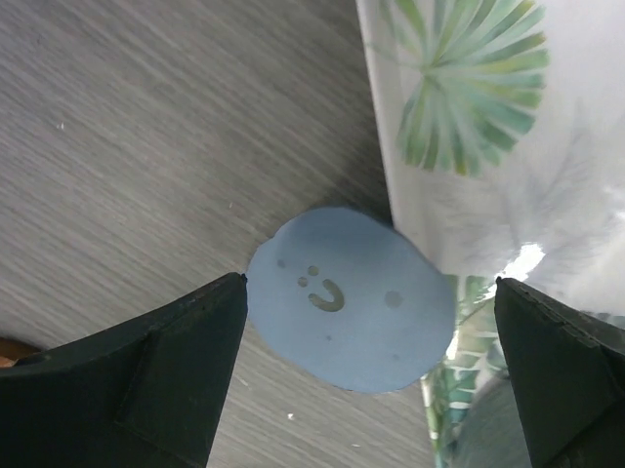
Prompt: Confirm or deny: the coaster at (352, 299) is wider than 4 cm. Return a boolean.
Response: true

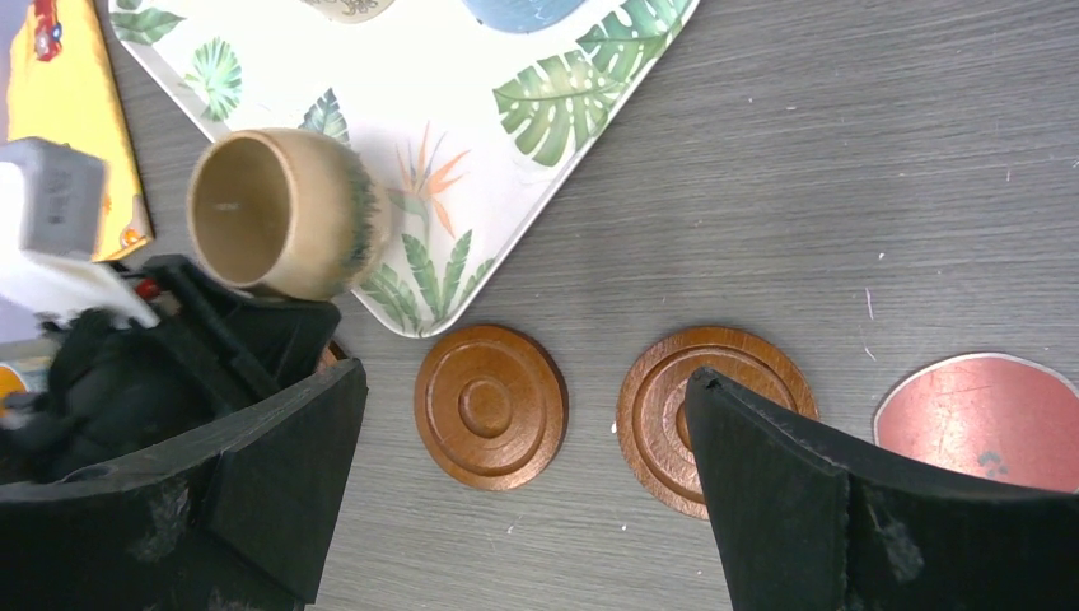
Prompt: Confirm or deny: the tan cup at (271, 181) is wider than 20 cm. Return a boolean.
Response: false

